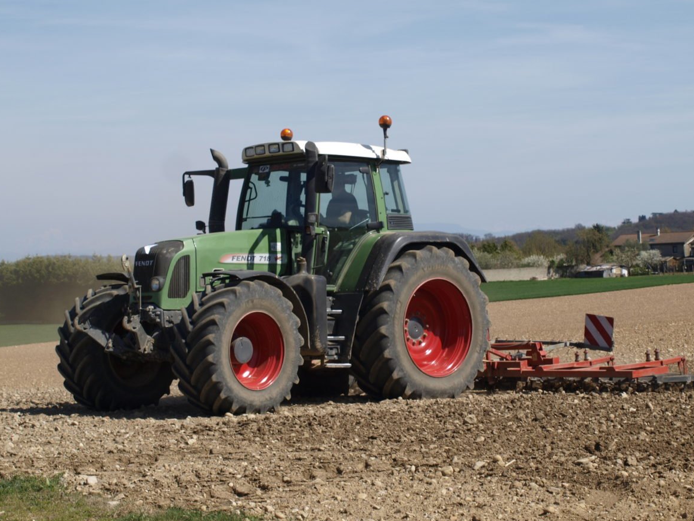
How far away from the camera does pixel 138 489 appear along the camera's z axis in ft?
20.8

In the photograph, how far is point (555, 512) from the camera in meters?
5.53

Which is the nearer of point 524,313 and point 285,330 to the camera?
point 285,330

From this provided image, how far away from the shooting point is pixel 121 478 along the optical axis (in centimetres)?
661

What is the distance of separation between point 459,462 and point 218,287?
10.9 feet

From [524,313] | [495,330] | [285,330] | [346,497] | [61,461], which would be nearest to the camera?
[346,497]

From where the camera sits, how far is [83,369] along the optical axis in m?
9.75

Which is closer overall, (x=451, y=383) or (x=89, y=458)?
(x=89, y=458)

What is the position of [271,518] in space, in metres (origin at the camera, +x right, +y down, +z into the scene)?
(-0.44, 1.50, 5.52)

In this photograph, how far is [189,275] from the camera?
9.45m

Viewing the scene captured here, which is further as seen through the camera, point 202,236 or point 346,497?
point 202,236

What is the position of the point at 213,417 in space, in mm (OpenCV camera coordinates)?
(-1239, 1458, 8846)

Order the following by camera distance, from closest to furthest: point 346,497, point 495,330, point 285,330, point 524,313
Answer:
point 346,497 < point 285,330 < point 495,330 < point 524,313

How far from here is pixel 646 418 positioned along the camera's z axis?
822 centimetres

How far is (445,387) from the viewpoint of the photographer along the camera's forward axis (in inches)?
407

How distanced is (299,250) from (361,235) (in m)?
0.75

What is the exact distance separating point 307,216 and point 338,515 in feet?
15.8

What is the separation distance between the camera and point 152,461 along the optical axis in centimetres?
714

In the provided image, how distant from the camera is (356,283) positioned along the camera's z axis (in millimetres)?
9986

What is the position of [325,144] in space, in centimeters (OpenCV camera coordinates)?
(-23, -125, 1023)

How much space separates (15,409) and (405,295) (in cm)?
452

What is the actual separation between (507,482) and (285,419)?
9.49ft

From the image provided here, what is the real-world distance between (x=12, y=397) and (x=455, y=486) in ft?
24.8
